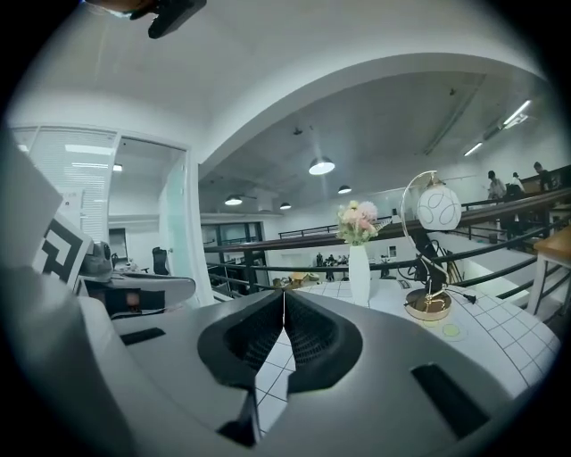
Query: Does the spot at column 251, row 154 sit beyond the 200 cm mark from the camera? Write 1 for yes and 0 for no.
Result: 1
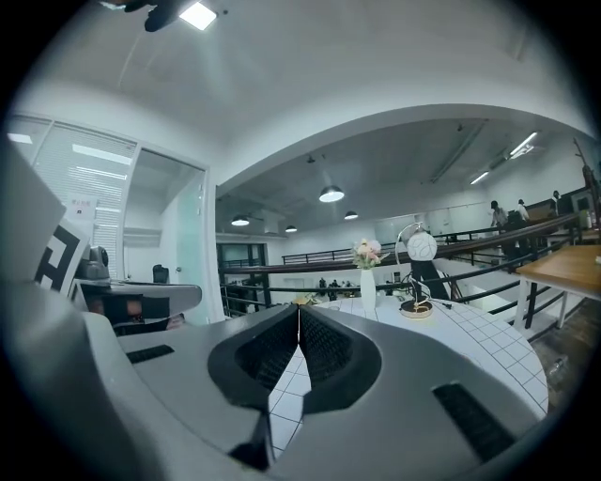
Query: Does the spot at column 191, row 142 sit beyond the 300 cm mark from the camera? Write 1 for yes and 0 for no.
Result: 0
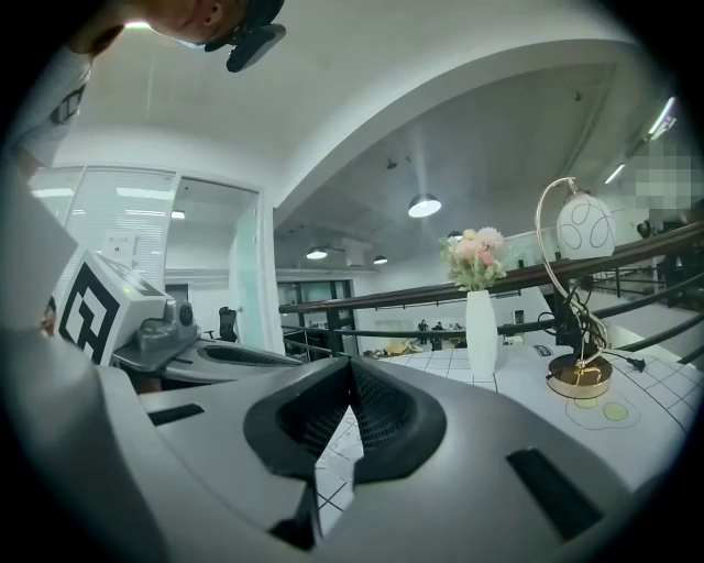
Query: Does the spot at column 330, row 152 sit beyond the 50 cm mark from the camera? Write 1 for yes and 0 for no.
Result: 1
